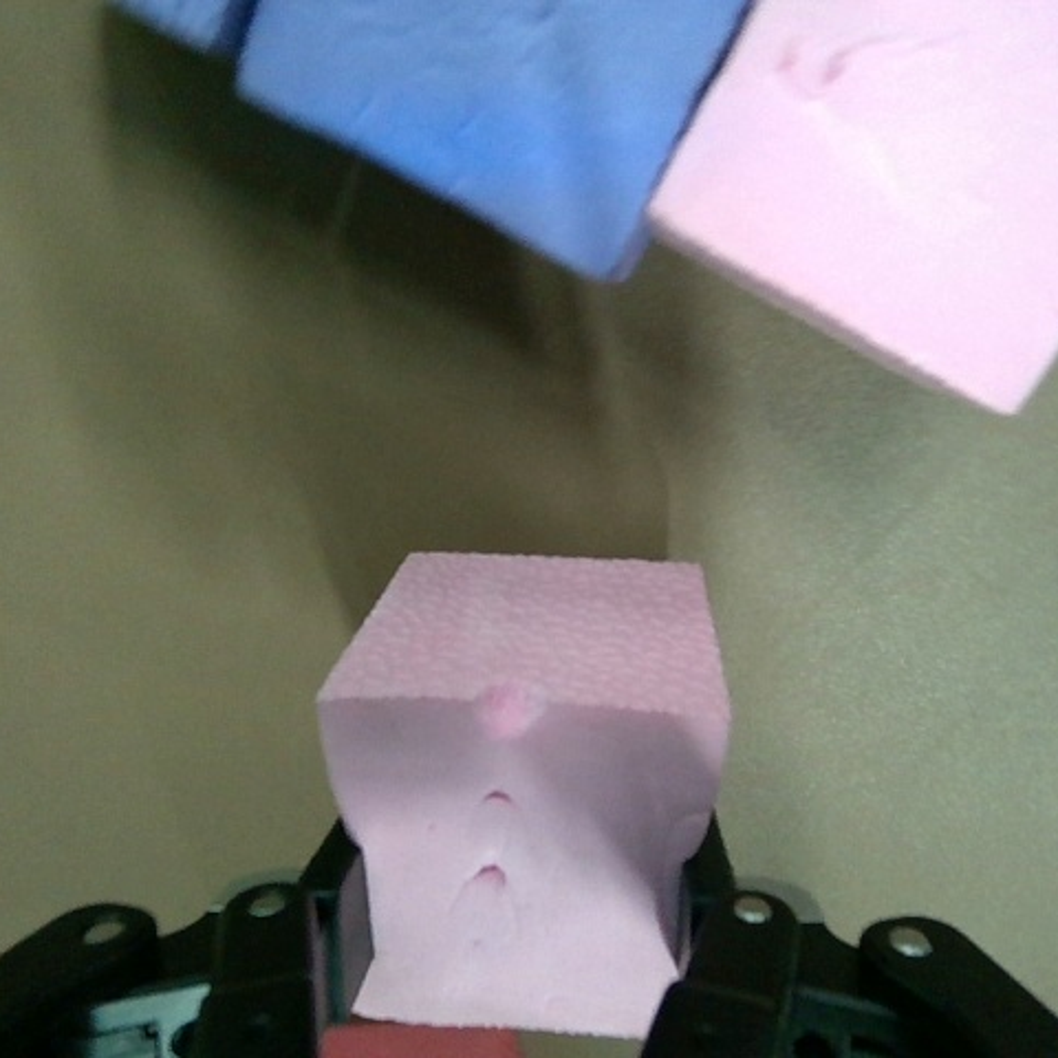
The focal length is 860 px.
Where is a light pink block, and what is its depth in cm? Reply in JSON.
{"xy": [523, 710], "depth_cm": 11.9}
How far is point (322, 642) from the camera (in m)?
0.208
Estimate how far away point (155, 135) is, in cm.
17.6
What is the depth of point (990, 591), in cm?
18.8
